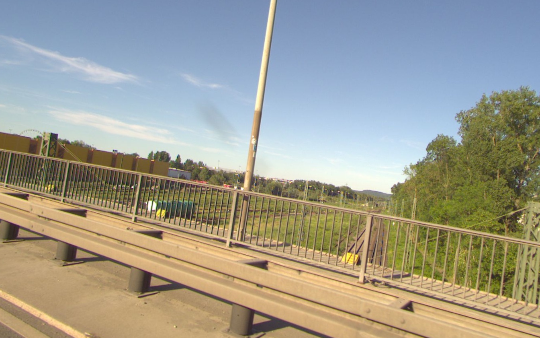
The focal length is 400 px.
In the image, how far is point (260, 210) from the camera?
21.5 ft

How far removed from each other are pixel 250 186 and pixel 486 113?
270 feet

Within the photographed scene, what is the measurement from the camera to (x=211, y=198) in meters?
7.31

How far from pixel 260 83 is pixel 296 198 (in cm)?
225

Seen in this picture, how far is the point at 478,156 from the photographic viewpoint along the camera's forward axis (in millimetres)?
76471

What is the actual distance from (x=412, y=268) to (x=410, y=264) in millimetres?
4308

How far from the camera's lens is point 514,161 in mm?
72231

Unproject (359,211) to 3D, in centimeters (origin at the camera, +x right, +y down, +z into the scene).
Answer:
(130, 58, 562)

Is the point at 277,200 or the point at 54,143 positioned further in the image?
the point at 54,143

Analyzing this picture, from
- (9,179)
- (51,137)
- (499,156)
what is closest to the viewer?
(9,179)

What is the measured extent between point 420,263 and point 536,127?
36.2 metres

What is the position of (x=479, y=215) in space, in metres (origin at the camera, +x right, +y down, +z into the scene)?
(22.37, 4.77, 40.33)

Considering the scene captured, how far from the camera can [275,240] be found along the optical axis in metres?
70.9

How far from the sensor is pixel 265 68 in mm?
7356

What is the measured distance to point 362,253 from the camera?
74.3m

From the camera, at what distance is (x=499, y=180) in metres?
72.3

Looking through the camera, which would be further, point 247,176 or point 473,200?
point 473,200

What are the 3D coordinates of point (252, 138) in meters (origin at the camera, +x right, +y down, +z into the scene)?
(-0.31, -0.53, 7.28)

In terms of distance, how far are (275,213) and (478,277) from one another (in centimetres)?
4361

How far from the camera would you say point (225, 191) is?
7175 millimetres

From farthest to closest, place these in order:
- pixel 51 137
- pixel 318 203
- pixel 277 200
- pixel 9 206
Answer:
pixel 51 137 > pixel 277 200 > pixel 318 203 > pixel 9 206

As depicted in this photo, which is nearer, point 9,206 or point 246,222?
point 9,206

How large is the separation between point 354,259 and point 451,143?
29.5 m
